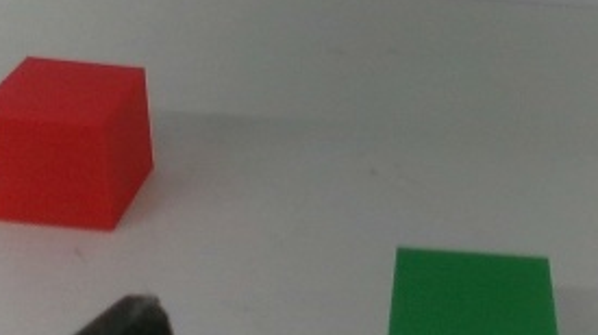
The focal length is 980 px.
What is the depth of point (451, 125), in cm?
49.8
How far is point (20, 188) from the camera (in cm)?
39.4
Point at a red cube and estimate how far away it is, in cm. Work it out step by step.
Position in the image: (61, 120)
Edge pixels: (54, 222), (69, 62)
Size in pixels = √((69 - 54)² + (222 - 62)²) = 161 px
Actual size ≈ 6.6 cm
Distance = focal length × actual size / size in pixels = 980 × 6.6 / 161 = 40.2 cm
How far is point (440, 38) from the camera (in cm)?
59.1
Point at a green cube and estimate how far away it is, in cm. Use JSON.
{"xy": [472, 325], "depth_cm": 28.9}
